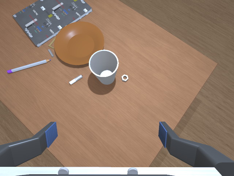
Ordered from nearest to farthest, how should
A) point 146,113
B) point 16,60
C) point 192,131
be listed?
point 146,113 → point 16,60 → point 192,131

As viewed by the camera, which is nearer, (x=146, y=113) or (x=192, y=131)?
(x=146, y=113)

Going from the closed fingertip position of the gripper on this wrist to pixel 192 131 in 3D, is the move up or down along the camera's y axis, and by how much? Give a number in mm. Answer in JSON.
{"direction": "down", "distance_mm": 344}

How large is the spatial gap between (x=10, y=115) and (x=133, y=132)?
4.168 feet

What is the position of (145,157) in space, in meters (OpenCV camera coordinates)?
(0.079, 0.192, 0.336)

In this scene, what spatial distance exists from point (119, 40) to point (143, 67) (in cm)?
13.2

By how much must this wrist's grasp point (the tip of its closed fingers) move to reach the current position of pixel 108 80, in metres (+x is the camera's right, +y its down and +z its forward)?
(-0.015, -0.060, 0.213)

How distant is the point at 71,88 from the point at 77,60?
0.315 ft

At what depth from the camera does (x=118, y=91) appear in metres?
0.384

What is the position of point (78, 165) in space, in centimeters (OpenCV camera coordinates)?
(-10.5, 21.1, 33.1)

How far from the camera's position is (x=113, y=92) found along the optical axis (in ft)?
1.260

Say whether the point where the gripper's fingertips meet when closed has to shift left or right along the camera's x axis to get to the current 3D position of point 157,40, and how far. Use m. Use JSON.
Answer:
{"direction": "right", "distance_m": 0.154}

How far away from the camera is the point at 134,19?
0.456 meters

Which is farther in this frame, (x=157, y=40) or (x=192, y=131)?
(x=192, y=131)

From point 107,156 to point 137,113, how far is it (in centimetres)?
14.5

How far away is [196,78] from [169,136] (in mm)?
380

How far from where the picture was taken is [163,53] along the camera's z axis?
419 mm

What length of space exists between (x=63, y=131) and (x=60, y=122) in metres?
0.025

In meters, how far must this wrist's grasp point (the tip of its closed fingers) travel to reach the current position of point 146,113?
0.272

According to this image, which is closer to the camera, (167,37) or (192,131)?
(167,37)

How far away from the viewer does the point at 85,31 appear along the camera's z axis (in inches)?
17.05

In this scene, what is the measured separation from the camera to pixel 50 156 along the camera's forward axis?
1.015m

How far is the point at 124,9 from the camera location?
468 millimetres

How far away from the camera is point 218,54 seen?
1.258 metres

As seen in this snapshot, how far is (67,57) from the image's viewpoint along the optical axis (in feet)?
1.321

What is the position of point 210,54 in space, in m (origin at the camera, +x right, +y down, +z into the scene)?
(0.965, -0.347, 1.259)

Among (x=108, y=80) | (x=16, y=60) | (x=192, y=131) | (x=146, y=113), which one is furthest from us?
(x=192, y=131)
